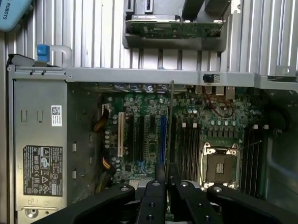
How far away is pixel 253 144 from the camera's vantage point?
37.6 cm

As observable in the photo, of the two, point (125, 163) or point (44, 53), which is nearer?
point (44, 53)

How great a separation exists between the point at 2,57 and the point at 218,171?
0.50 m

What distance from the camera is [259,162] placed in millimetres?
377

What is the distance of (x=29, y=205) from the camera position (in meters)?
0.24

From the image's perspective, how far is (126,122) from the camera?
0.38 meters

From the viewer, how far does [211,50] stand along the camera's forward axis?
391 millimetres

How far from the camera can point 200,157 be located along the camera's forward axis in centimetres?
38.1

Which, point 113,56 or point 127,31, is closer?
point 127,31

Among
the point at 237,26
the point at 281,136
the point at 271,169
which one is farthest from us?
the point at 237,26

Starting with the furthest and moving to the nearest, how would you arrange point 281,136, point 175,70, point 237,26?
point 237,26
point 281,136
point 175,70

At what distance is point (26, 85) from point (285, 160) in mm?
413

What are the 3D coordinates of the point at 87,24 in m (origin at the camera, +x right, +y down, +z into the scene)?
(-0.126, -0.179, 0.397)

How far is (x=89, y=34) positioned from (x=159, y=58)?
15.1 cm

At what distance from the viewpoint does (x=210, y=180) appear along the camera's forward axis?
0.38 m

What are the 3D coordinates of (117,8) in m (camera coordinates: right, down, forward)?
(-0.063, -0.209, 0.393)

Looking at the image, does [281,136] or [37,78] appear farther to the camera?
[281,136]

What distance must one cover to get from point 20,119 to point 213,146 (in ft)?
1.07

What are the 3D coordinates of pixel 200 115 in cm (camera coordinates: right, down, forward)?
(10.2, 0.7, 37.9)

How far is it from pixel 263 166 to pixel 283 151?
0.06 metres

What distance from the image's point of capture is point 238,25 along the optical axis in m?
0.39

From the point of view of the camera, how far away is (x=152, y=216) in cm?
7.7

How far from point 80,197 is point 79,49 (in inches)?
11.14
